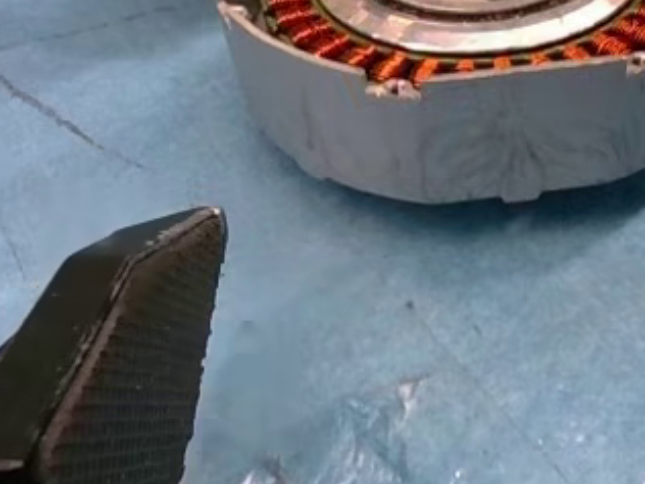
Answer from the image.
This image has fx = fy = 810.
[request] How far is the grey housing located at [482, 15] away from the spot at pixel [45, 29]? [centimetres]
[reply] roughly 11.3 cm
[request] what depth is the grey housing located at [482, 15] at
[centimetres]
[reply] roughly 12.6 cm
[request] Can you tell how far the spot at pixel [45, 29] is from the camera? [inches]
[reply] roughly 7.6 in
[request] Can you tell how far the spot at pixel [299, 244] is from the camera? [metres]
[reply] roughly 0.136 m
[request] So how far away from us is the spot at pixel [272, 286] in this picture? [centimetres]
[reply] roughly 13.0 cm
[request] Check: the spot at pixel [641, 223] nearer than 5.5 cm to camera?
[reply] no
